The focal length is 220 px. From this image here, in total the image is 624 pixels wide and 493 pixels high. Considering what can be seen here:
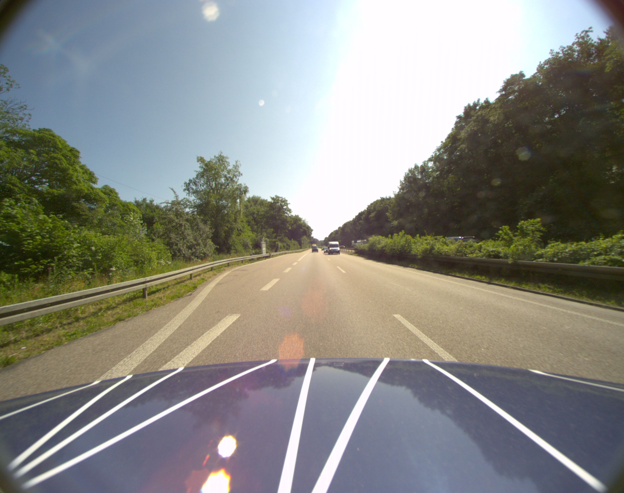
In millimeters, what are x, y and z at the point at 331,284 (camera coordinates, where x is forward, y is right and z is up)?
(9546, 815, -1540)

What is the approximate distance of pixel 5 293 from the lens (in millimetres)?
5610

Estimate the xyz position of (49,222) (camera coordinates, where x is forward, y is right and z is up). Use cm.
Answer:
(635, -764, 76)

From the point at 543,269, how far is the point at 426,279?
3968mm

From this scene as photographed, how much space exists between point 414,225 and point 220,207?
44.8 meters

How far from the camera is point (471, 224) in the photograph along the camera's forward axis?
33226mm

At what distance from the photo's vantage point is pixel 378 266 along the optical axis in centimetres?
1656

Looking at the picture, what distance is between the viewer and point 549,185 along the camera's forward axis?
21445 mm

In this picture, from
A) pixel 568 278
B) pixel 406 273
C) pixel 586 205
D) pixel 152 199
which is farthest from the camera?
pixel 152 199

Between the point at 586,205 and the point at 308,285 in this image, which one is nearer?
the point at 308,285

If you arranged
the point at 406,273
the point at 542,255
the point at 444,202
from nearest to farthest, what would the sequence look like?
the point at 542,255 < the point at 406,273 < the point at 444,202

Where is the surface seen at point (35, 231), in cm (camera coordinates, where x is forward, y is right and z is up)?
(598, -758, 47)

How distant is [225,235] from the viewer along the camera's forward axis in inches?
953

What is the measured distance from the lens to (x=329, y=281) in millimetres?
10354

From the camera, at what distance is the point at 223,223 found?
2351cm

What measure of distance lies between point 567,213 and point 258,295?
28307 mm

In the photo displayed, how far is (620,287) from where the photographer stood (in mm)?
5170

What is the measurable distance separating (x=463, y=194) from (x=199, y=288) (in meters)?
40.6

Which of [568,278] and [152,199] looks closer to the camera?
[568,278]

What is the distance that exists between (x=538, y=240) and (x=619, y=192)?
20.6 m

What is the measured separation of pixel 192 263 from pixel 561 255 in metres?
17.5

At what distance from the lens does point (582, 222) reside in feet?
63.2
